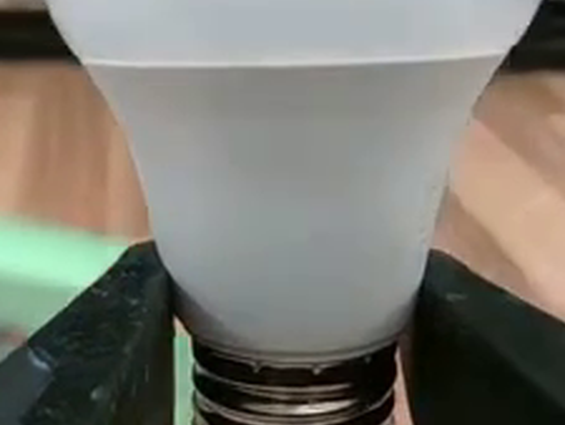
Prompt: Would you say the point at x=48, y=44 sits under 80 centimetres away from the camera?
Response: yes

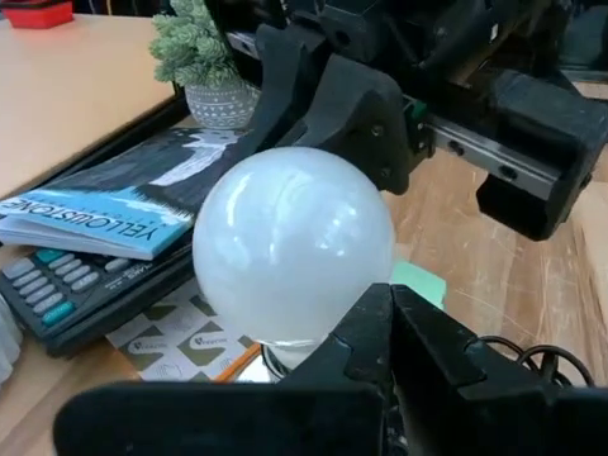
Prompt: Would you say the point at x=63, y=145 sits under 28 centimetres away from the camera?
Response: no

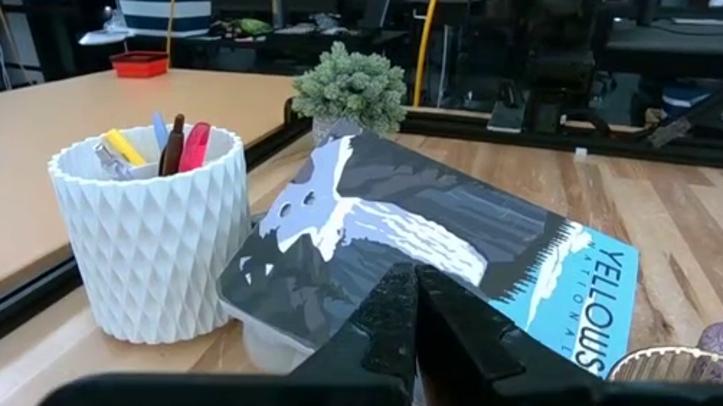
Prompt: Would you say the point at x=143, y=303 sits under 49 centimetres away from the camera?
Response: yes

